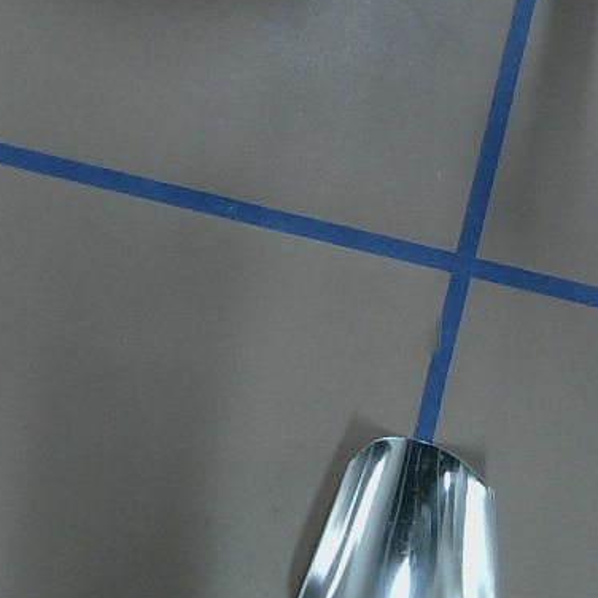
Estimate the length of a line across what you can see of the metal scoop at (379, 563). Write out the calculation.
Actual span ~ 8.5 cm
Endpoints: (312, 563), (495, 563)
Apparent span = 495 - 312 = 183 px
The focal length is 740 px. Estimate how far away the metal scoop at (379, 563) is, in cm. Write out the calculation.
Depth = focal length * actual span / apparent span = 740 * 8.5 / 183 = 34.4 cm
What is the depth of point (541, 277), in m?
0.365
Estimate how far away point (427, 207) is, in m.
0.364
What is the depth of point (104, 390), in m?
0.354
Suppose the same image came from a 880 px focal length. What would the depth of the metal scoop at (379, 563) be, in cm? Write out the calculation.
Depth = focal length * actual span / apparent span = 880 * 8.5 / 183 = 40.9 cm
